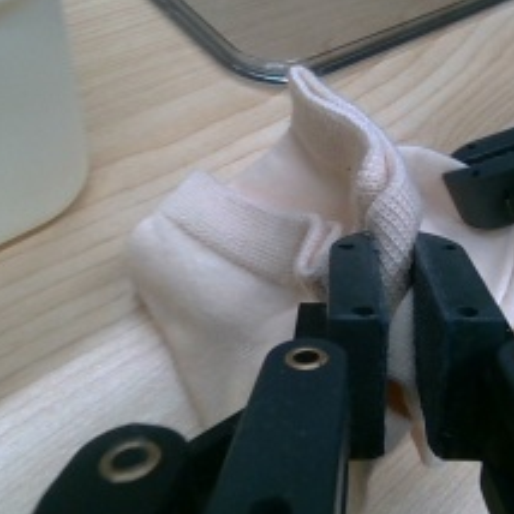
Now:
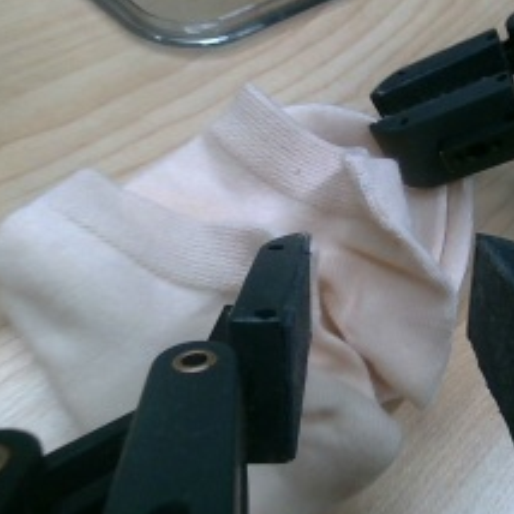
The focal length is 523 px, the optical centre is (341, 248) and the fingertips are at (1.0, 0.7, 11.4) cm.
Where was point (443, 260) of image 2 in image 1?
[510, 286]
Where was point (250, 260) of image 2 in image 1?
[326, 258]
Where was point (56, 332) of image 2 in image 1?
[176, 322]
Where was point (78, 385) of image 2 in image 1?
[195, 370]
